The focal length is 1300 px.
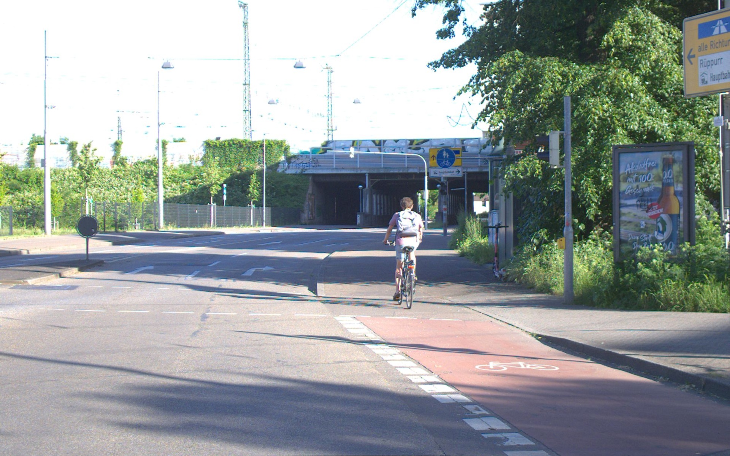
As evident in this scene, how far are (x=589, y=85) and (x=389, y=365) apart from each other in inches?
509

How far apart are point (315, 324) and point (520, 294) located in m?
7.21

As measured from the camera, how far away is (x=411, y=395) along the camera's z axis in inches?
436

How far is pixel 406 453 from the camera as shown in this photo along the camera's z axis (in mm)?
8105

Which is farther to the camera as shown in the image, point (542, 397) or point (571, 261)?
point (571, 261)

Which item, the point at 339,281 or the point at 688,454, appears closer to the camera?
the point at 688,454

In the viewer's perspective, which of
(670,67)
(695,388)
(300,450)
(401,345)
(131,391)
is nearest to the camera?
(300,450)

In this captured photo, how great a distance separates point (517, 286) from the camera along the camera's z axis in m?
27.8

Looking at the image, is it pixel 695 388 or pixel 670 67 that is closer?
pixel 695 388

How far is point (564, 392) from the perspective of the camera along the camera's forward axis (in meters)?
11.2

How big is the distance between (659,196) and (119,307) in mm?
8876

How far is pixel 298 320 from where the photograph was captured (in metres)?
19.0

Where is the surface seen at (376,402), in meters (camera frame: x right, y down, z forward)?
(0.11, 1.43, 10.40)

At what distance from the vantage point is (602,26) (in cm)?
2740

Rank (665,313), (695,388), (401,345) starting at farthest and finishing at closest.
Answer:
(665,313) > (401,345) > (695,388)

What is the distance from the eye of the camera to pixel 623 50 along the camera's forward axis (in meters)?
25.4

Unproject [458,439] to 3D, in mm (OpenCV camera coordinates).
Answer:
(650, 1453, 8808)

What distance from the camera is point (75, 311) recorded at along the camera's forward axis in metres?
19.9

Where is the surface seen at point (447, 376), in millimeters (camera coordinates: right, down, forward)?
(813, 1448, 12440)

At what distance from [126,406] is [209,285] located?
17.3m

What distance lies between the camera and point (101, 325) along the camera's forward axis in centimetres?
1732

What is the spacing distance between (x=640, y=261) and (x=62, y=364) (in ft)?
37.5

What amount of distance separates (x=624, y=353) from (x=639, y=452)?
229 inches
